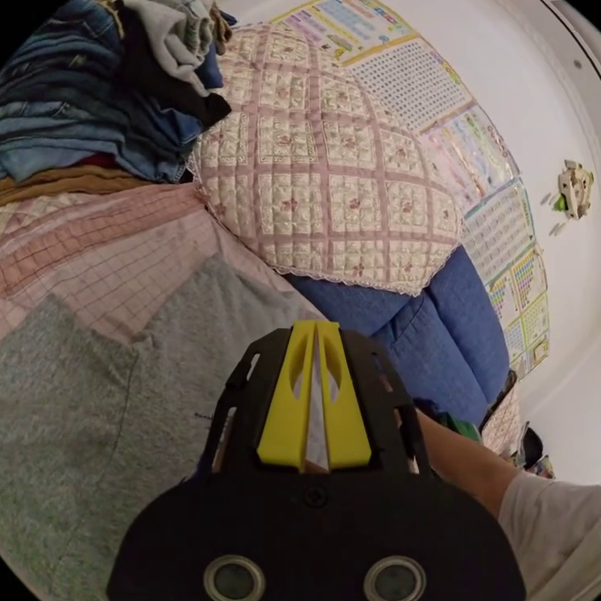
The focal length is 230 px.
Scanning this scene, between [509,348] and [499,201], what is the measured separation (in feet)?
5.655

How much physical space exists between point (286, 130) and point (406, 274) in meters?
0.819

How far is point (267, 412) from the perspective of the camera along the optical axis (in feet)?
0.238

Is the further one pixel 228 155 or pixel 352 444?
pixel 228 155

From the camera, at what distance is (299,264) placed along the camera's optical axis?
0.899 m

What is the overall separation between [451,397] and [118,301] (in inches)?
68.26

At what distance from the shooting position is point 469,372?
1.312m

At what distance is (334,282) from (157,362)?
750 mm

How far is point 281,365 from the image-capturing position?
92 mm

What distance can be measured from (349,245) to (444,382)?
3.486 feet

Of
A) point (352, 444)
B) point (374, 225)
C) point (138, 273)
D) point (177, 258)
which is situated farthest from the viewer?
point (374, 225)

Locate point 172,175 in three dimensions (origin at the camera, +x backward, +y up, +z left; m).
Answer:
(-0.625, 0.416, 0.425)

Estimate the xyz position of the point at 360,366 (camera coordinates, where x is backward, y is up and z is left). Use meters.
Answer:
(-0.089, -0.027, -0.025)

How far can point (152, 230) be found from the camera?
0.494 meters

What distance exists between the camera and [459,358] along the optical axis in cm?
126.3

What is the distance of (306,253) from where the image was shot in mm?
877

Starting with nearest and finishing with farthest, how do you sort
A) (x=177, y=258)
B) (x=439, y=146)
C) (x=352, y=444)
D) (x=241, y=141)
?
(x=352, y=444) → (x=177, y=258) → (x=241, y=141) → (x=439, y=146)

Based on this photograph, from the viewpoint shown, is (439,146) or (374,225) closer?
(374,225)

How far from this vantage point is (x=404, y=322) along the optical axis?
3.738ft

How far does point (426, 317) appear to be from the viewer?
1.149 metres

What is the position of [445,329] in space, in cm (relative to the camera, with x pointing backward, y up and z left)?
(-121.0, -16.0, -88.9)

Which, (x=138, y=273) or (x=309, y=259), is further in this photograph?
(x=309, y=259)

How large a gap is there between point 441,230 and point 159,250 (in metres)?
1.193
